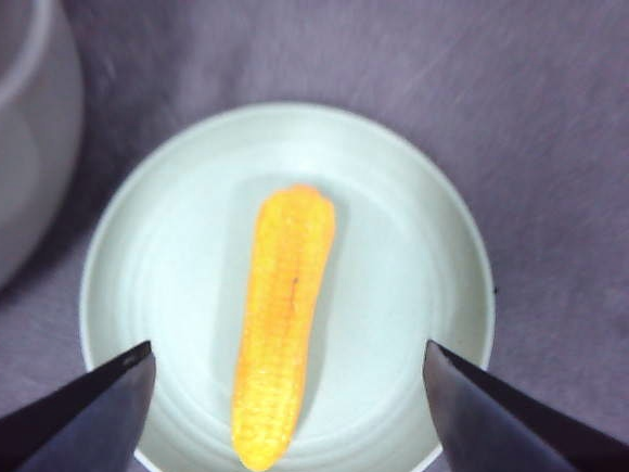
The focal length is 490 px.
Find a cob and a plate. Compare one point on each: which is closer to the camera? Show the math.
Cob: pixel (283, 326), depth ≈ 22.1 cm
Plate: pixel (412, 228), depth ≈ 26.1 cm
Depths: 22.1 < 26.1
Closer: cob
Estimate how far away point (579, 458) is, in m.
0.077
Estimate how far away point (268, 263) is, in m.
0.227
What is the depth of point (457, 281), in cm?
25.1
